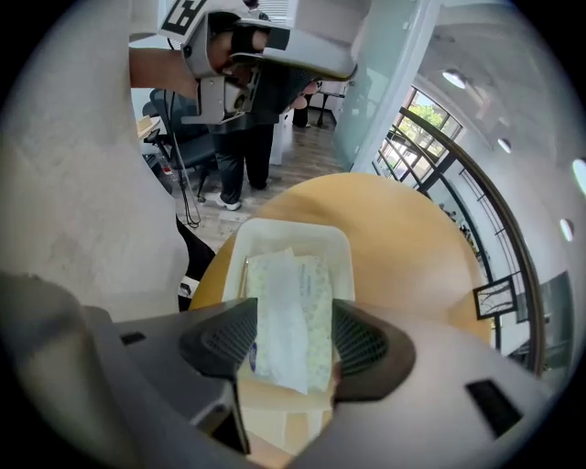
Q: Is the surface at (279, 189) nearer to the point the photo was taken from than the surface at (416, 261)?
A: no
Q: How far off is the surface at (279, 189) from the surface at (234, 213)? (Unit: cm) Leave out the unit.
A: 49.1
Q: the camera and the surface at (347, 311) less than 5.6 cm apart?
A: no
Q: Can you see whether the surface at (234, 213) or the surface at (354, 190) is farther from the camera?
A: surface at (234, 213)
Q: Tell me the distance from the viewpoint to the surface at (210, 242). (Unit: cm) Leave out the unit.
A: 96.8
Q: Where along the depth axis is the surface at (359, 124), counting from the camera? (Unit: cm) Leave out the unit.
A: 121.3
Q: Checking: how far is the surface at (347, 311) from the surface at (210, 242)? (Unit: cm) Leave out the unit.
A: 112.4
